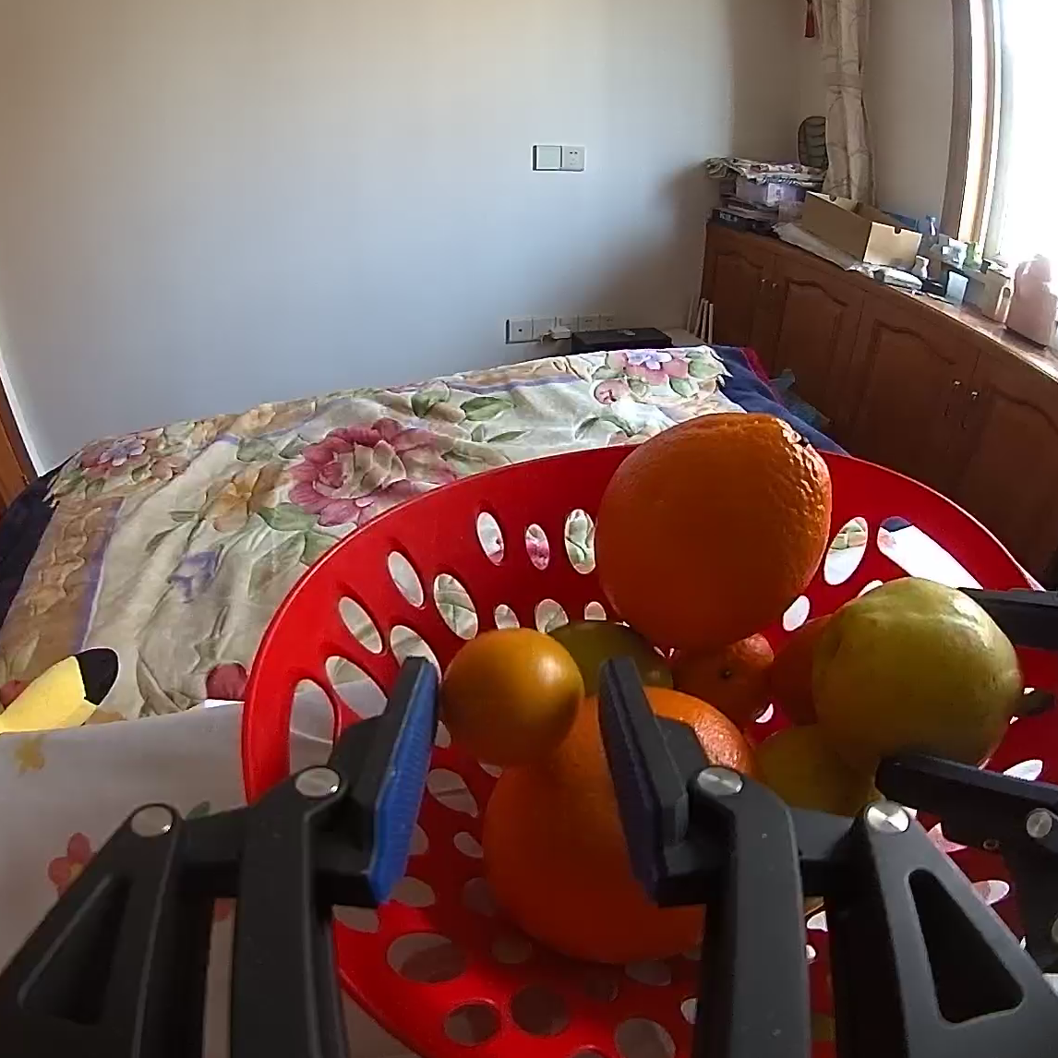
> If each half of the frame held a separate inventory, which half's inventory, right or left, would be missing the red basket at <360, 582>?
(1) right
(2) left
(1) right
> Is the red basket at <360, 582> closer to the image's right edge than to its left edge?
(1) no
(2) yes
(1) no
